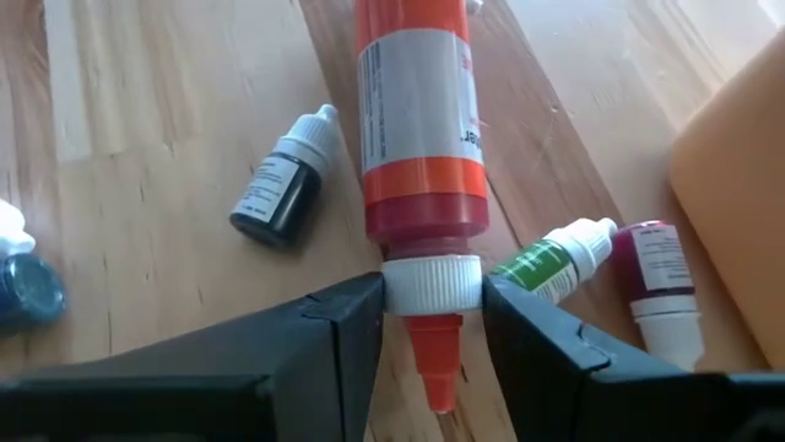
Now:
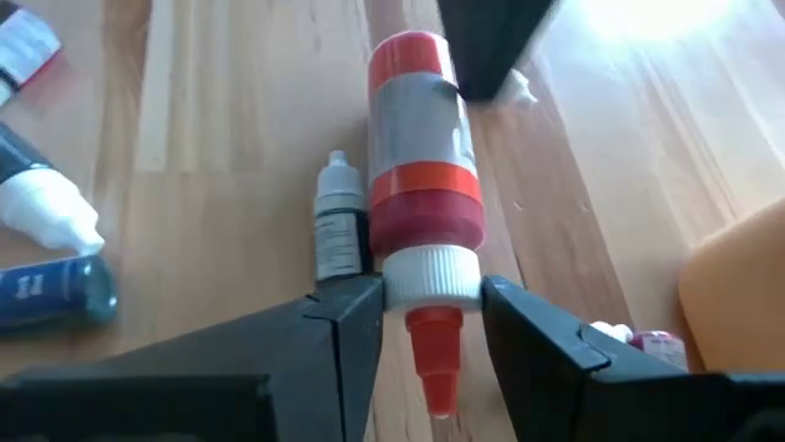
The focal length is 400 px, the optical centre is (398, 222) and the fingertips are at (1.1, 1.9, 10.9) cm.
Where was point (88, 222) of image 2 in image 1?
[14, 227]
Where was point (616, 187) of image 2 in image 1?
[586, 79]
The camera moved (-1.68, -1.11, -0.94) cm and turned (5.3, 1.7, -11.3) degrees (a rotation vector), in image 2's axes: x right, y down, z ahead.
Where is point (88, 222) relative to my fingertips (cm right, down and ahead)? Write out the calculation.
Same point in image 1: (14, 227)
Lens distortion: small
Without the rotation = (14, 227) rotated by (-5.3, -1.7, 11.3) degrees = (-5, 186)
Disparity in x = -5 - 88 = -93 px
Pixels from centre = -5 - 398 = -403 px
Depth = (focal length * move right - pixels from centre * move ahead) / disparity = (400 * (-1.68) - (-403) * (-0.94)) / (-93) = (-672 - 378.82) / (-93) = -1050.82 / (-93) = 11.3 cm
Right of the camera = (x - centre x) * depth / focal length = (88 - 398) * 11.3 / 400 = -8.8 cm
Down from the camera = (y - centre y) * depth / focal length = (222 - 222) * 11.3 / 400 = 0.0 cm
Offset = (right, down, depth) - fingertips = (-8.8, 0.0, 11.3) - (1.1, 1.9, 10.9) = (-9.9, -1.9, 0.4) cm
Is that point where the fingertips would close? no
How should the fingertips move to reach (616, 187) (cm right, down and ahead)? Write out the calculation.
Same point in image 1: (586, 79)
Lens distortion: small
Without the rotation = (586, 79) rotated by (-5.3, -1.7, 11.3) degrees = (587, 157)
Disparity in y = 157 - 187 = -30 px
Pixels from centre = 157 - 222 = -65 px
Depth = (focal length * move down - pixels from centre * move ahead) / disparity = (400 * (-1.11) - (-65) * (-0.94)) / (-30) = (-444 - 61.1) / (-30) = -505.1 / (-30) = 16.8 cm
Right of the camera = (x - centre x) * depth / focal length = (616 - 398) * 16.8 / 400 = 9.2 cm
Down from the camera = (y - centre y) * depth / focal length = (187 - 222) * 16.8 / 400 = -1.5 cm
Offset = (right, down, depth) - fingertips = (9.2, -1.5, 16.8) - (1.1, 1.9, 10.9) = (8.1, -3.4, 5.9) cm
Is that point where the fingertips would close? no
